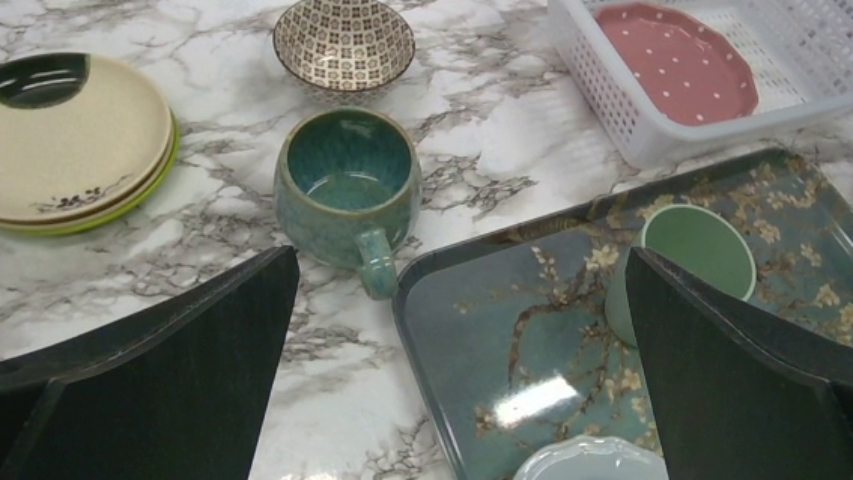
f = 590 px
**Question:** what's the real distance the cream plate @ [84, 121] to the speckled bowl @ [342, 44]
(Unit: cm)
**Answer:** 21.6

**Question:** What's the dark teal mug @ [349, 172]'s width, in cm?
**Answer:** 9.9

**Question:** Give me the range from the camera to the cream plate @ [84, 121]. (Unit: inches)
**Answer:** 17.6

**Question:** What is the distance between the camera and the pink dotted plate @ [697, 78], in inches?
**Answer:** 24.6

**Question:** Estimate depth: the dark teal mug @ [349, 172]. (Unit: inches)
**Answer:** 18.7

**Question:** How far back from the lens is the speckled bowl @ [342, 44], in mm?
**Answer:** 546

